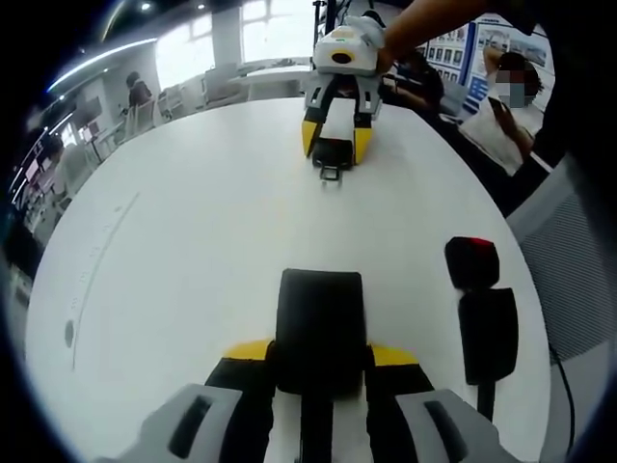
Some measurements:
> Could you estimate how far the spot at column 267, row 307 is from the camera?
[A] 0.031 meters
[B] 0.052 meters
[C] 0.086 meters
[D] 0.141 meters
D
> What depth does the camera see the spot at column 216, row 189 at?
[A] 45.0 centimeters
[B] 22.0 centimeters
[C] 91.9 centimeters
B
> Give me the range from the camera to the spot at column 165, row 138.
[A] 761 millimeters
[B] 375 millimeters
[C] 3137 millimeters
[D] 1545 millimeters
B
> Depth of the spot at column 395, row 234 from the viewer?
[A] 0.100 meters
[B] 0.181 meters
B
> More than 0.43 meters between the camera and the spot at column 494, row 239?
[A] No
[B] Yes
A
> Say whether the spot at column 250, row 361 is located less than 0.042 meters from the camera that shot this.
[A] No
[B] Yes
A
